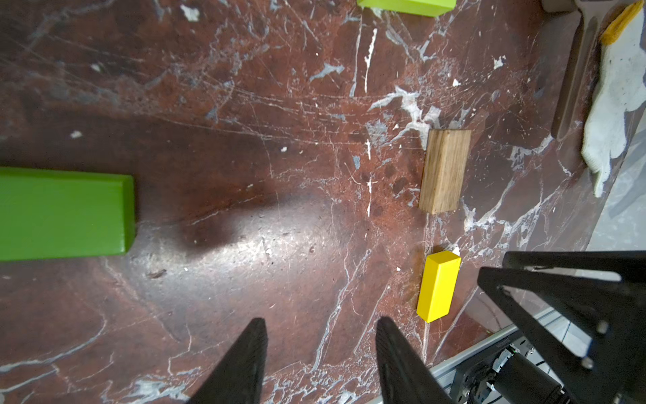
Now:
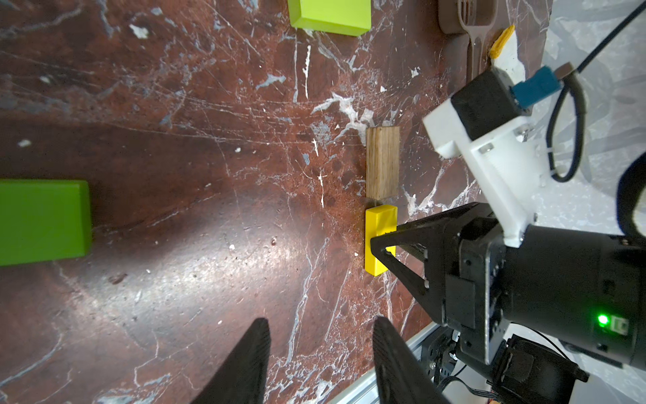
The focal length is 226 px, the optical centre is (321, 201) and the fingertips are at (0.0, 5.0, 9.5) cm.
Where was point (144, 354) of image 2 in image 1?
[178, 346]
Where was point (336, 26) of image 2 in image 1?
[411, 4]
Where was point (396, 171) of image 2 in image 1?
[459, 182]
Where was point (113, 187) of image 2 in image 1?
[156, 183]
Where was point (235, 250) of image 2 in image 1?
[271, 255]
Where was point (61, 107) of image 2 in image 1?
[110, 98]
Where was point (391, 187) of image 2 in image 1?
[450, 200]
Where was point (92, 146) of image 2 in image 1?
[138, 140]
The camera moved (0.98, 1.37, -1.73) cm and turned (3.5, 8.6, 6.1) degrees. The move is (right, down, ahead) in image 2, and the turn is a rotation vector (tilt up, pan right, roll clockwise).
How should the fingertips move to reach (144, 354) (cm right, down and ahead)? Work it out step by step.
In image 1: (178, 346)
Lens distortion: small
Without the rotation = (178, 346) rotated by (-3.5, -8.6, -6.1) degrees = (137, 404)
Parallax in y = 404 - 354 = 50 px
Pixels from centre = 404 - 201 = 203 px
Depth = (focal length × move down - pixels from centre × move ahead) / parallax = (226 × 1.37 - 203 × (-1.73)) / 50 = (309.62 - (-351.19)) / 50 = 660.81 / 50 = 13.2 cm
Right of the camera ≈ -10.3 cm
Down from the camera ≈ 8.4 cm
Offset = (right, down, depth) - fingertips = (-10.3, 8.4, 13.2) - (0.0, 5.0, 9.5) = (-10.3, 3.4, 3.7) cm
Would closing now pinch that exact spot? no
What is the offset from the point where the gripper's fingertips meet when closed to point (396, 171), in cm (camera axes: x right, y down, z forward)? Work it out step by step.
In image 1: (459, 182)
Lens distortion: small
Without the rotation = (459, 182) rotated by (-3.5, -8.6, -6.1) degrees = (414, 185)
Parallax in x = 414 - 396 = 18 px
Pixels from centre = 414 - 321 = 93 px
Depth = (focal length × move right - pixels from centre × move ahead) / parallax = (226 × 0.98 - 93 × (-1.73)) / 18 = (221.48 - (-160.89)) / 18 = 382.37 / 18 = 21.2 cm
Right of the camera ≈ 7.1 cm
Down from the camera ≈ -2.6 cm
Offset = (right, down, depth) - fingertips = (7.1, -2.6, 21.2) - (0.0, 5.0, 9.5) = (7.1, -7.6, 11.7) cm
Would closing now pinch that exact spot? no
